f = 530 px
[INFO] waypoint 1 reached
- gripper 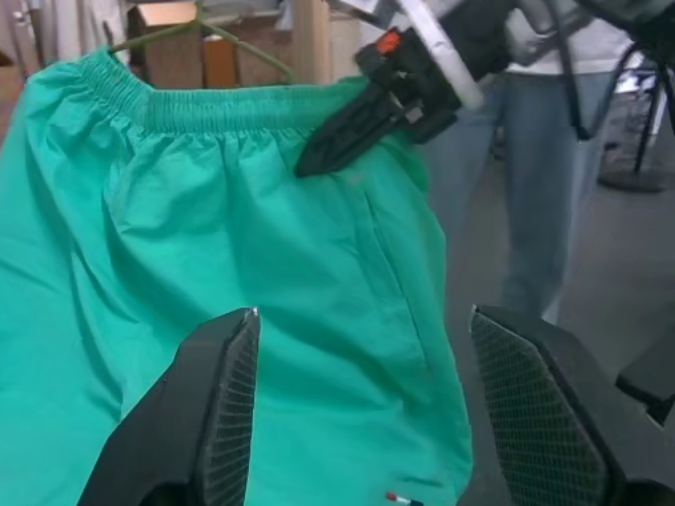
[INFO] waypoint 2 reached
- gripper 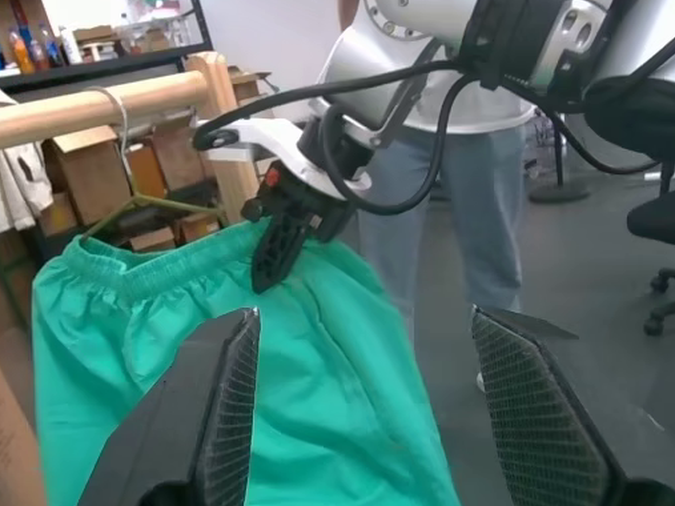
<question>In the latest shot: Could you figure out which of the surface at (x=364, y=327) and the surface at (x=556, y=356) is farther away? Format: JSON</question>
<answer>{"estimate": "surface at (x=364, y=327)"}</answer>
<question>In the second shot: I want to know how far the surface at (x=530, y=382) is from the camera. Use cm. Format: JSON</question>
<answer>{"estimate_cm": 8.0}</answer>
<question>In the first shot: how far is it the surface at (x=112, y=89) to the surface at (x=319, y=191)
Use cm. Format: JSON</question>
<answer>{"estimate_cm": 15.0}</answer>
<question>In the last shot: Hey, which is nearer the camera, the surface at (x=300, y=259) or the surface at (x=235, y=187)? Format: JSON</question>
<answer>{"estimate": "surface at (x=300, y=259)"}</answer>
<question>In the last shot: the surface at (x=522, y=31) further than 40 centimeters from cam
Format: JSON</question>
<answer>{"estimate": false}</answer>
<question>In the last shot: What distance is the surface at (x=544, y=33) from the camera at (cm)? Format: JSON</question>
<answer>{"estimate_cm": 28.1}</answer>
